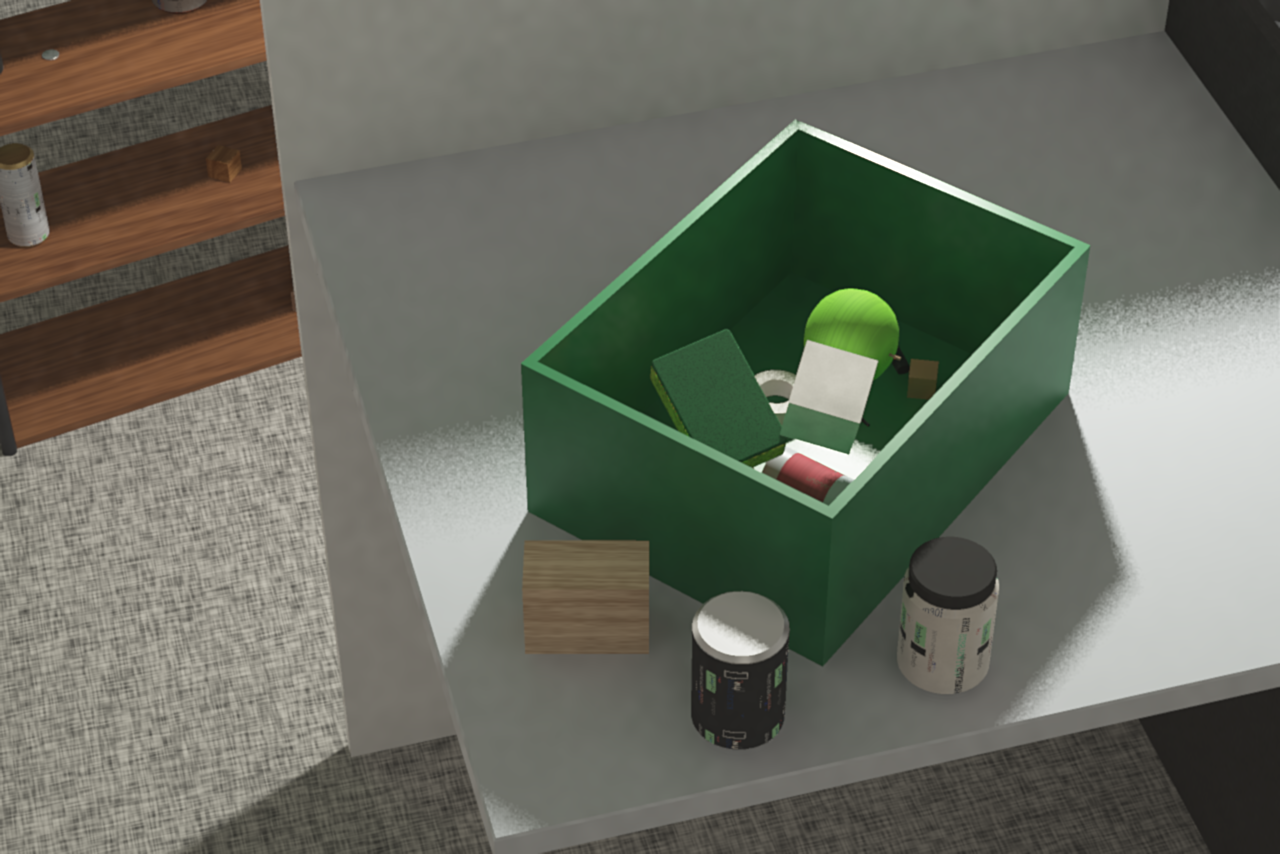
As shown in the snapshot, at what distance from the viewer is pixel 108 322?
3.795 m

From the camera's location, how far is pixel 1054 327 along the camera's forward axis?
232.2 cm

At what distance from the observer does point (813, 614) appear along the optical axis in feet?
7.092

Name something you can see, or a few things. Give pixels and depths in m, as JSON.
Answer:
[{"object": "sponge", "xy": [719, 400], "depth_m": 2.240}]

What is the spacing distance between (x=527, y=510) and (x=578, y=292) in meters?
0.288

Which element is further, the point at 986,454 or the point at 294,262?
the point at 294,262

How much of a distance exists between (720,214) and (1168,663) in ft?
1.791

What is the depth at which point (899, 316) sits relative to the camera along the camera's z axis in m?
2.491

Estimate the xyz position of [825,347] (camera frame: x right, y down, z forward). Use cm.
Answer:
(15.0, -6.4, 220.2)

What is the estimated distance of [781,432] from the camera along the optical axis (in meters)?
2.225

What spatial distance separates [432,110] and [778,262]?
0.384m

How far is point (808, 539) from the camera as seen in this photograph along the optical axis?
2.110m

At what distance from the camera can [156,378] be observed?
371.1 cm

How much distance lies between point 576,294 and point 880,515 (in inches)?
19.02

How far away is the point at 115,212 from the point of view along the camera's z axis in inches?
140.75

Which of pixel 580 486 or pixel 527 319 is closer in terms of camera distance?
pixel 580 486

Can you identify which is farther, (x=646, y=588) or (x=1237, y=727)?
(x=1237, y=727)

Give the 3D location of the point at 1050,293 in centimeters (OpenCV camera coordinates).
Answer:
(34.3, -11.1, 227.8)
